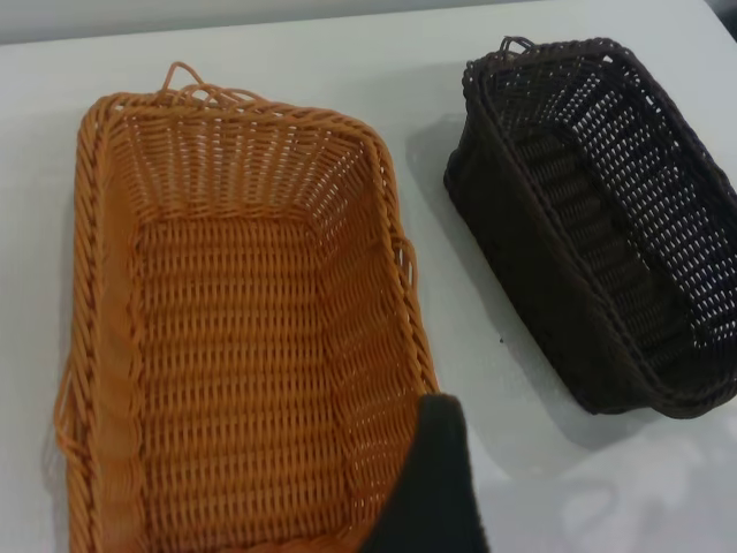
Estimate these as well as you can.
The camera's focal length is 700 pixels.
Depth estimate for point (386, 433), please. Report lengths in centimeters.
42.9

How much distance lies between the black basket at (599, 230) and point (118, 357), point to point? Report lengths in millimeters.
409

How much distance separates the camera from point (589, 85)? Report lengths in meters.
0.618

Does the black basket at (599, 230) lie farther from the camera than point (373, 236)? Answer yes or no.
yes

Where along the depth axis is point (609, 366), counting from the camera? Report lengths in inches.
18.4

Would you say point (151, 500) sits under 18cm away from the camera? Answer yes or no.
no

